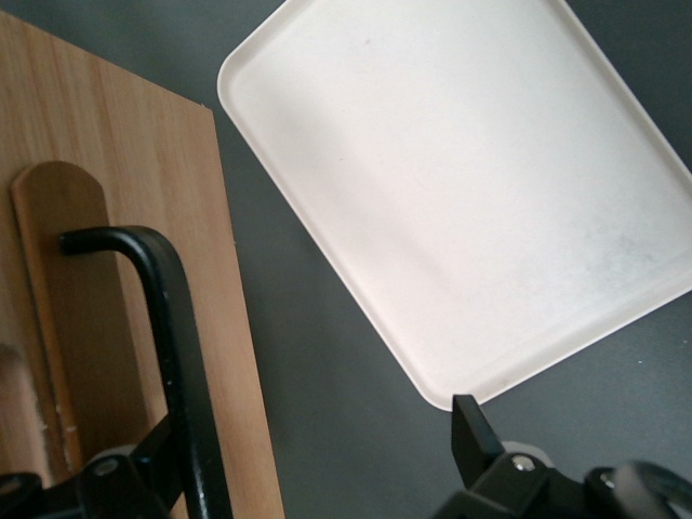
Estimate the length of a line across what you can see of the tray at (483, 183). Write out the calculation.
Physical size ≈ 27.1 cm
Edges: (327, 256), (607, 63)
Apparent size = √((607 − 327)² + (256 − 63)²) = 340 px
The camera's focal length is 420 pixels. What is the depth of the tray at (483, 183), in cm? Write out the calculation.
Distance = focal length × physical size / apparent size = 420 × 27.1 / 340 = 33.5 cm
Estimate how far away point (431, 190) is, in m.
0.359
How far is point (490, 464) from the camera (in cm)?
10.4
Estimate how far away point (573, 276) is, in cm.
34.1
